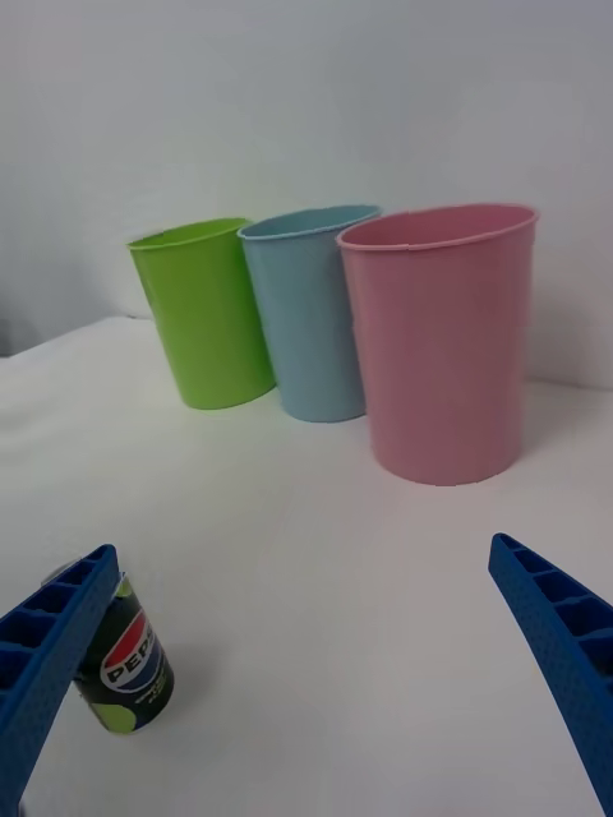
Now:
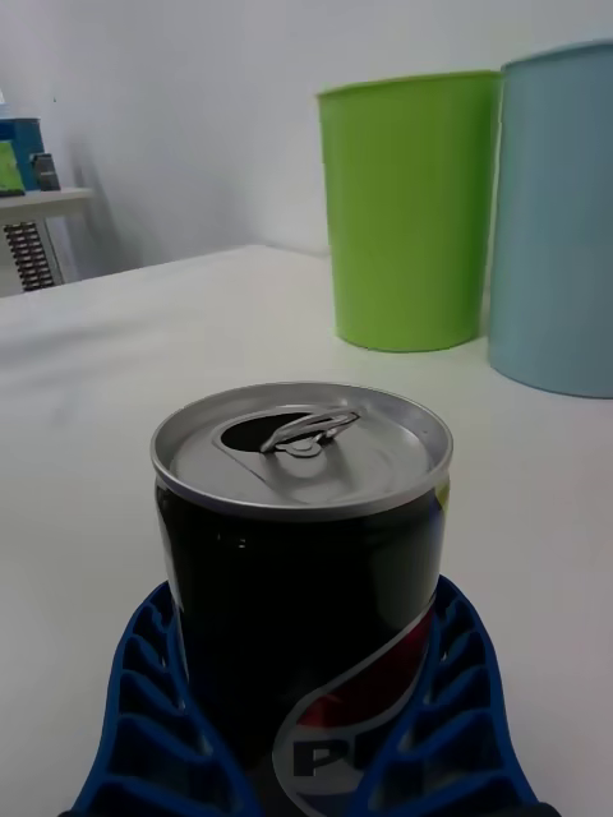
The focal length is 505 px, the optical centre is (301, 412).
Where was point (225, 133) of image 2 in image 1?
[67, 225]
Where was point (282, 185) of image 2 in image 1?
[126, 268]
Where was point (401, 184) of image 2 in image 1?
[196, 302]
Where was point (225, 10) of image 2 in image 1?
[49, 131]
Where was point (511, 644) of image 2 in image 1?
[261, 572]
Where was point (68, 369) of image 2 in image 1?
out of view
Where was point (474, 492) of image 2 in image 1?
[256, 498]
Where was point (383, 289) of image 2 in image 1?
[201, 368]
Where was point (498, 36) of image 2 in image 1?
[254, 177]
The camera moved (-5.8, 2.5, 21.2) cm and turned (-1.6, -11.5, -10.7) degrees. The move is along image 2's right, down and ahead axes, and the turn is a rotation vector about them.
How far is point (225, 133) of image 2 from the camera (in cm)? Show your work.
In image 1: (67, 225)
Lens distortion: small
Without the rotation = (67, 225) rotated by (1.6, 11.5, 10.7) degrees = (216, 192)
Disparity in y = 192 − 133 = 59 px
Pixels from centre = 192 − 412 = -220 px
Depth = (focal length × move down − pixels from centre × move ahead) ÷ disparity = (505 × 2.5 − (-220) × 21.2) ÷ 59 = (1262.5 − (-4664)) ÷ 59 = 5926.5 ÷ 59 = 100.4 cm
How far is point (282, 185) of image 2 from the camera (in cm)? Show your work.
In image 1: (126, 268)
Lens distortion: small
Without the rotation = (126, 268) rotated by (1.6, 11.5, 10.7) degrees = (261, 239)
Disparity in y = 239 − 185 = 54 px
Pixels from centre = 239 − 412 = -173 px
Depth = (focal length × move down − pixels from centre × move ahead) ÷ disparity = (505 × 2.5 − (-173) × 21.2) ÷ 54 = (1262.5 − (-3667.6)) ÷ 54 = 4930.1 ÷ 54 = 91.3 cm
